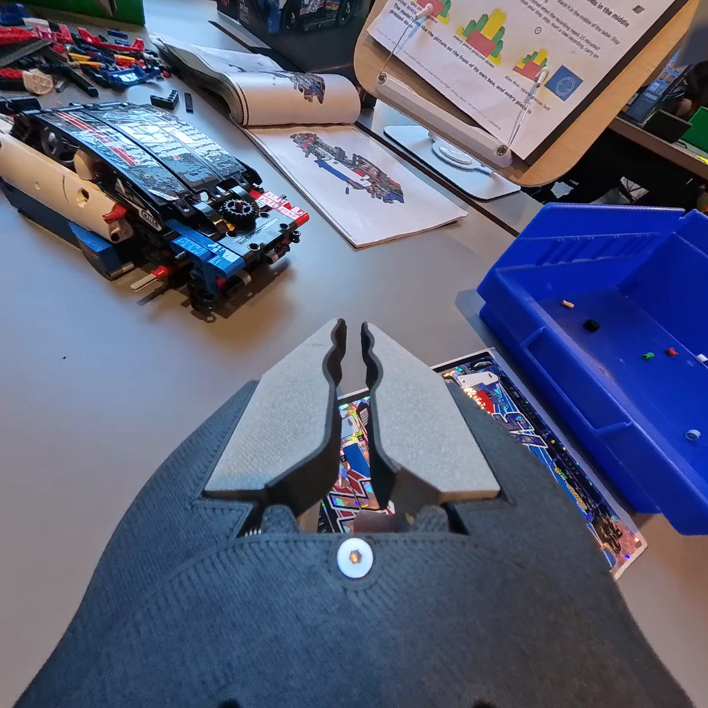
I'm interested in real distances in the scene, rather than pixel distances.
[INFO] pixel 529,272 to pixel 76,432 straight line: 13.2 inches
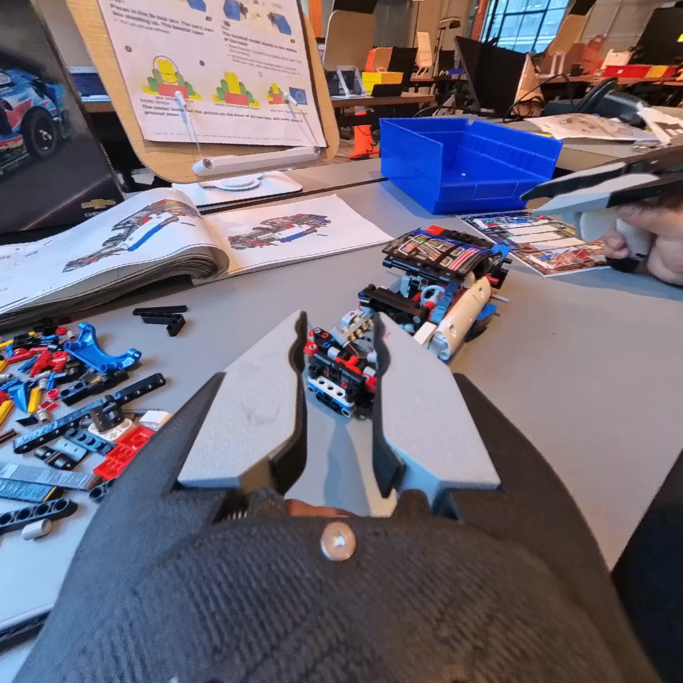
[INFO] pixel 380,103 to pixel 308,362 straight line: 85.5 inches
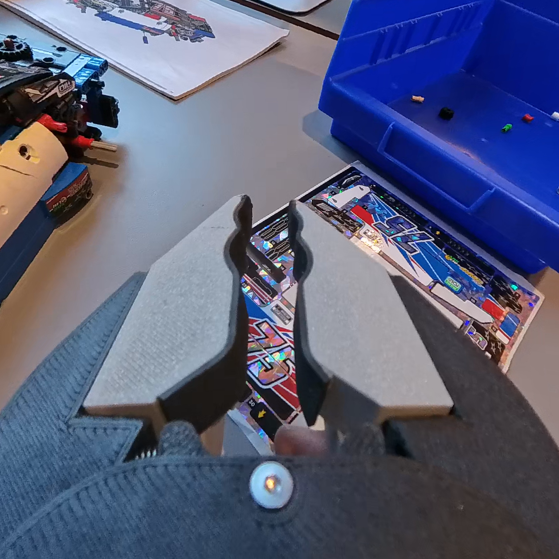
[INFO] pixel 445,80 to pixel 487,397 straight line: 17.5 inches
